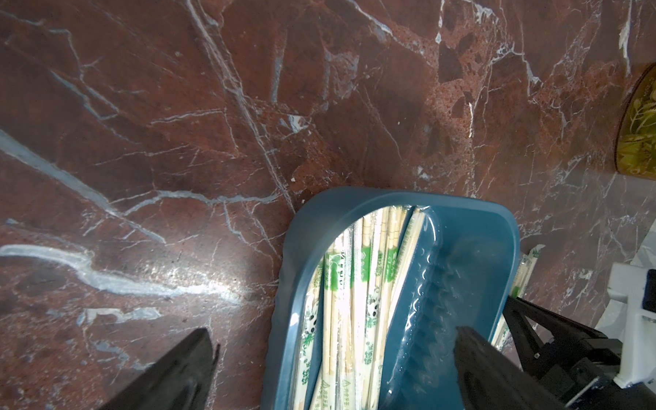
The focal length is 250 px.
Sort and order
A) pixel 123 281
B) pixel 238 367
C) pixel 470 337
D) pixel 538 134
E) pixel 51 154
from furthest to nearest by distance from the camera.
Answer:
1. pixel 538 134
2. pixel 238 367
3. pixel 123 281
4. pixel 51 154
5. pixel 470 337

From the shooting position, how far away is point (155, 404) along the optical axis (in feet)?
0.226

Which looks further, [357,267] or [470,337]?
[357,267]

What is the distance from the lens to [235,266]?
15.9 centimetres

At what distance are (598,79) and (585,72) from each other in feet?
0.102

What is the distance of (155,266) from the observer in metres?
0.140

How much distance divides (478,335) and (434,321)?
0.162m

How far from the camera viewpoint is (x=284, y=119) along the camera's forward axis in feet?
0.480

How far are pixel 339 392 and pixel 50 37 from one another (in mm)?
271

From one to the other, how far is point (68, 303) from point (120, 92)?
10.3 centimetres

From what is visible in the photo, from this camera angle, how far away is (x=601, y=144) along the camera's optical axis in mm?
312

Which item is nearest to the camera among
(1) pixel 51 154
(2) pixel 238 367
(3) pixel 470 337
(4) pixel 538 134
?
(3) pixel 470 337

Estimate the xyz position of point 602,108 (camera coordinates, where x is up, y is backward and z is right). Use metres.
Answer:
(0.109, -0.289, 0.330)

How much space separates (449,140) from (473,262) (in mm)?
96

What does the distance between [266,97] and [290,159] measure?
3.5 centimetres

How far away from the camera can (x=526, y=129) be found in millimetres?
241

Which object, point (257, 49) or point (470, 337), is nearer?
point (470, 337)

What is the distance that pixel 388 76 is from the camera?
0.166 metres

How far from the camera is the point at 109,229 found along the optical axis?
0.416 ft

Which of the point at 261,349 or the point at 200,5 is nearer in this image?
the point at 200,5

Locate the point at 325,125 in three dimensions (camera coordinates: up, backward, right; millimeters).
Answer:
(48, -158, -2)

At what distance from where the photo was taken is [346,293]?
0.608 ft

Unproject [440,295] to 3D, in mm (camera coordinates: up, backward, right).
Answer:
(-77, -224, 103)
